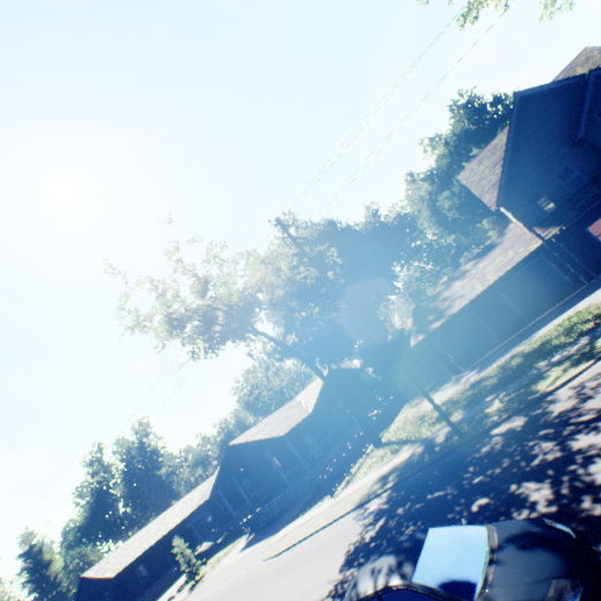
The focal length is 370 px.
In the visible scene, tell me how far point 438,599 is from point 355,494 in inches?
557

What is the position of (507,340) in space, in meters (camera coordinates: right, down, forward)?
(13.74, 2.58, 24.60)

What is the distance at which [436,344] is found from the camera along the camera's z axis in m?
27.2

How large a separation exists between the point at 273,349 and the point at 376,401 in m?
19.6

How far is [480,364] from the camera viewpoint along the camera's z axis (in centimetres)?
2405

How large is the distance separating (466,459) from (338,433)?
21986mm

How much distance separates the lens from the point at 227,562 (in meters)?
28.5

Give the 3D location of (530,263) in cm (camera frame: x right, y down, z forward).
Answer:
(1469, -240, 2343)

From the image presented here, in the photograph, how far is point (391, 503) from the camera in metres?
14.2

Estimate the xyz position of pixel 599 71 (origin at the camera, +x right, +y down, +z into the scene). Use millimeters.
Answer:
(15895, -12186, 19094)

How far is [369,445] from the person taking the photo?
1063 inches

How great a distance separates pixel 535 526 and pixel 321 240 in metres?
51.1

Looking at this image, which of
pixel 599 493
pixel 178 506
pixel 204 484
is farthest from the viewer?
pixel 204 484

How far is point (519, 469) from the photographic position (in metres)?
9.65

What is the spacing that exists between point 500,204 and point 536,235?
9.62 ft

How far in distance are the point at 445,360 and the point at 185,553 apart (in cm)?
2655

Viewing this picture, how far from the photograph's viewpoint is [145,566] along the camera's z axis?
4324 centimetres

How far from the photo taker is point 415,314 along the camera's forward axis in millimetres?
31143

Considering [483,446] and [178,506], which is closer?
[483,446]

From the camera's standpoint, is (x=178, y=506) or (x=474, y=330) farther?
(x=178, y=506)

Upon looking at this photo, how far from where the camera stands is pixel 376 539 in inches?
486

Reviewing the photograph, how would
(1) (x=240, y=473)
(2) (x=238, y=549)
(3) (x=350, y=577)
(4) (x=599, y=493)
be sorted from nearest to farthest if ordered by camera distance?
(4) (x=599, y=493), (3) (x=350, y=577), (2) (x=238, y=549), (1) (x=240, y=473)

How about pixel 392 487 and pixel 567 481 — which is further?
pixel 392 487
